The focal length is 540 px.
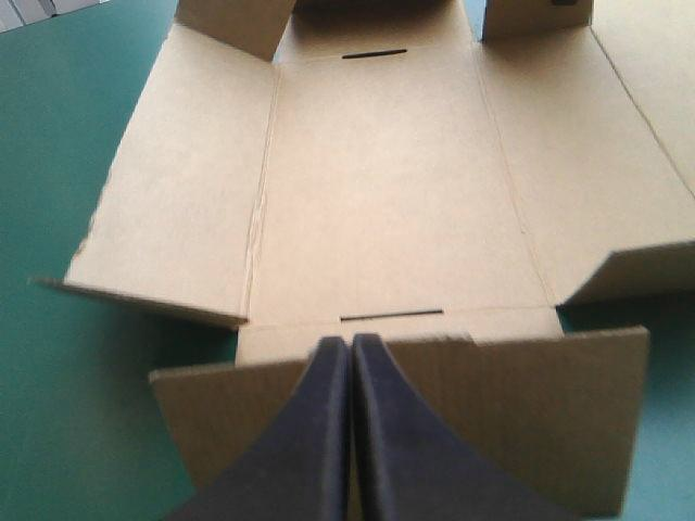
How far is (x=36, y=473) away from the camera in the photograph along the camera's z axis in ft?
0.910

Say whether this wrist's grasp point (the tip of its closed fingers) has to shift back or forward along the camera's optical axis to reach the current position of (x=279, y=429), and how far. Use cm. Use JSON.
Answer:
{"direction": "back", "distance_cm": 4.0}

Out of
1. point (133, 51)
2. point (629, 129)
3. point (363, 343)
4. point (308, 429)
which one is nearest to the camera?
point (308, 429)

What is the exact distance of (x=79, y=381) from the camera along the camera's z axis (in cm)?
30.9

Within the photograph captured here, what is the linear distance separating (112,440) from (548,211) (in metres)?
0.287

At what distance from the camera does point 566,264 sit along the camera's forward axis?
0.319m

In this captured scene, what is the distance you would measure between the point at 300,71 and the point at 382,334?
0.275m

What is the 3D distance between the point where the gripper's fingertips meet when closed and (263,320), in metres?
0.206

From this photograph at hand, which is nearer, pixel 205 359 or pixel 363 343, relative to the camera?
pixel 363 343

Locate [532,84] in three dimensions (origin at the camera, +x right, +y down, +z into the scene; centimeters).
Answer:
(14.9, -11.8, 42.6)

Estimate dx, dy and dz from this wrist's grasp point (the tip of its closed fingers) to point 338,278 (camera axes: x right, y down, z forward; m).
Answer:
(-0.005, -0.004, 0.212)

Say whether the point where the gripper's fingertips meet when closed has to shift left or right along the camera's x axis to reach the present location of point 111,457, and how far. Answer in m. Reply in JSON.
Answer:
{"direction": "left", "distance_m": 0.121}

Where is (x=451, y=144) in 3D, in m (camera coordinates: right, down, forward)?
(0.079, -0.066, 0.396)

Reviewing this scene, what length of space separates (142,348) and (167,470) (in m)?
0.076

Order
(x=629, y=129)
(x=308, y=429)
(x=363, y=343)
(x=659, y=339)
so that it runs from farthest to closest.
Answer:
1. (x=629, y=129)
2. (x=659, y=339)
3. (x=363, y=343)
4. (x=308, y=429)

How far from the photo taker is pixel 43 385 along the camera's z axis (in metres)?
0.310

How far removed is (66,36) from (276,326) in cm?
47.3

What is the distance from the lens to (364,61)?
0.478 meters

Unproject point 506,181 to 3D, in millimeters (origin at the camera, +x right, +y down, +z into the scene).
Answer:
(111, -35, 366)

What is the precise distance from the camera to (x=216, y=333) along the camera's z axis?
31.8cm

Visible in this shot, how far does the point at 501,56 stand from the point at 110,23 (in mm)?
430

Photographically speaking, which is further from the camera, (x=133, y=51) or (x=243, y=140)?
(x=133, y=51)

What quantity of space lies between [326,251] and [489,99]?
0.188 metres

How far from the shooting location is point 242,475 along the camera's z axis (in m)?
0.068

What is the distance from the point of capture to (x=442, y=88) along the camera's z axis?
17.29 inches

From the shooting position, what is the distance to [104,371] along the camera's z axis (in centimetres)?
31.1

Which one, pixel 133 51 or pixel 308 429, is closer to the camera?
pixel 308 429
